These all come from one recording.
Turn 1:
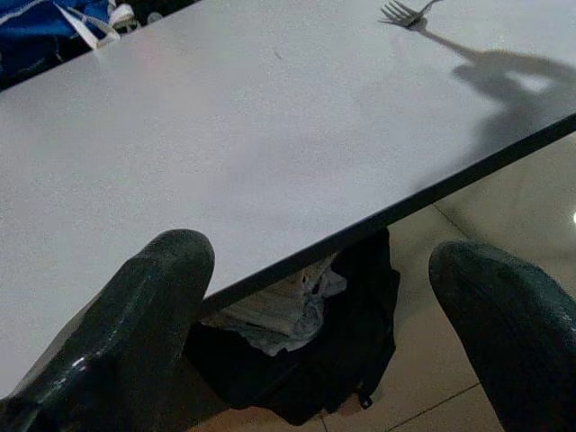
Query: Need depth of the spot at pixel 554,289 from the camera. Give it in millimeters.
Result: It's 68 mm away.
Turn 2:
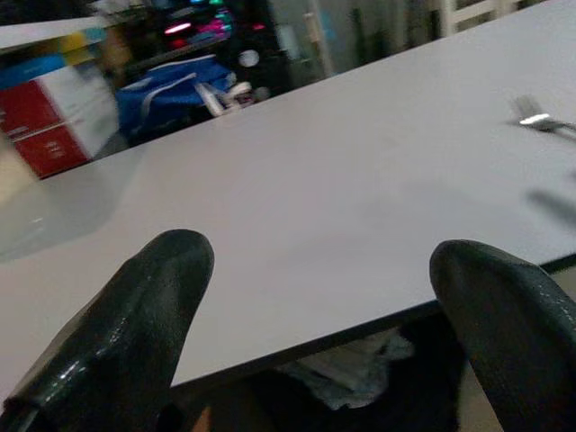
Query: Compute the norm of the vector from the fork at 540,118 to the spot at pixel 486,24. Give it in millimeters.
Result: Roughly 600 mm in a straight line.
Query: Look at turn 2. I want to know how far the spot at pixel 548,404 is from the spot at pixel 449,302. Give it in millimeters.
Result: I'd say 35 mm.
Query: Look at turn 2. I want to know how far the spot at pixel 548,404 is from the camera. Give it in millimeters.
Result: Roughly 62 mm.
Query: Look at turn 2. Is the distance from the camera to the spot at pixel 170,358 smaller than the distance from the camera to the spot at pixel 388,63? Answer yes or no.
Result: Yes.
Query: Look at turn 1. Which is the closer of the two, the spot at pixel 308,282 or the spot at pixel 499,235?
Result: The spot at pixel 308,282 is the nearer one.
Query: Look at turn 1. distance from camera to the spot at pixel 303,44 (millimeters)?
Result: The spot at pixel 303,44 sits about 389 mm away.
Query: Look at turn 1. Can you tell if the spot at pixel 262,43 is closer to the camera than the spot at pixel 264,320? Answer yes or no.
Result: Yes.
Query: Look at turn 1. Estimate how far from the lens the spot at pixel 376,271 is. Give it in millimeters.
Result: About 813 mm.
